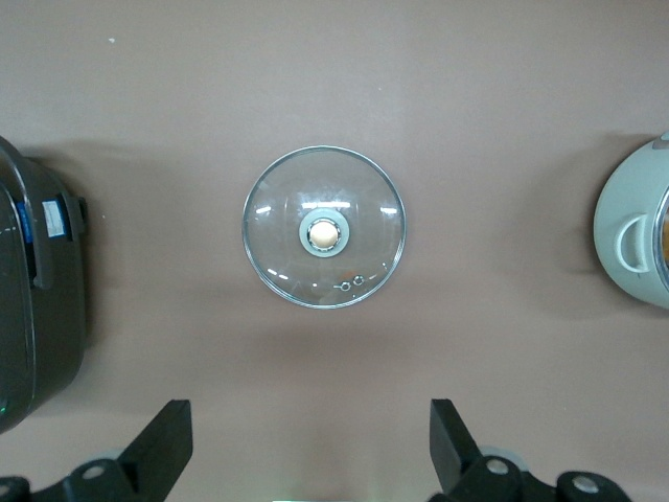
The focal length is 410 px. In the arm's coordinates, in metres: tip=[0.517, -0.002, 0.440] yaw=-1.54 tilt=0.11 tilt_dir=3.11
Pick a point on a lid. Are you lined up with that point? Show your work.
Lid: pixel (324, 228)
Where the gripper would land: (332, 240)
Offset right in the picture ~ -0.010 m
Offset up in the picture ~ 0.018 m
Picture right, in the arm's axes = (cos(yaw), sin(yaw)) = (cos(-1.54), sin(-1.54)) = (0.031, -1.000)
Picture up, in the arm's axes = (-sin(yaw), cos(yaw)) = (1.000, 0.031)
Move = offset right * picture right + offset up * picture up = -0.010 * (0.031, -1.000) + 0.018 * (1.000, 0.031) = (0.018, 0.011) m
Goal = tip + move = (0.517, -0.002) + (0.018, 0.011) = (0.535, 0.009) m
Distance to move = sqrt(0.018**2 + 0.011**2) = 0.021 m
Lined up (within 0.02 m)? 0.021 >= 0.02, so no
